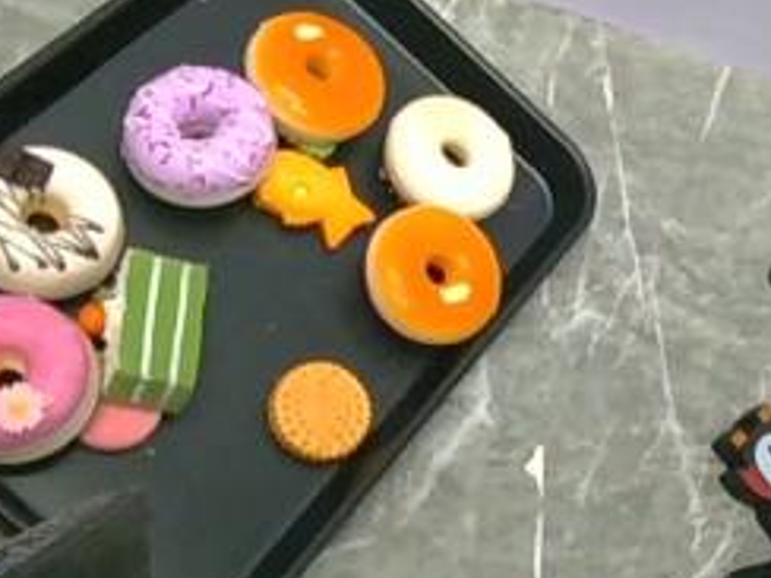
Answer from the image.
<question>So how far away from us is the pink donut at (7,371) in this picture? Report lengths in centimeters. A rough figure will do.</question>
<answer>51 centimeters</answer>
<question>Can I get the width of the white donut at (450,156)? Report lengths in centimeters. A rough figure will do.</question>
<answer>7 centimeters</answer>
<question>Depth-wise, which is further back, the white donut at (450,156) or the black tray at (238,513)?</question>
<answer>The white donut</answer>
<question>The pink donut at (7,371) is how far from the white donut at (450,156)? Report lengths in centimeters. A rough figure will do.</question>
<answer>24 centimeters</answer>
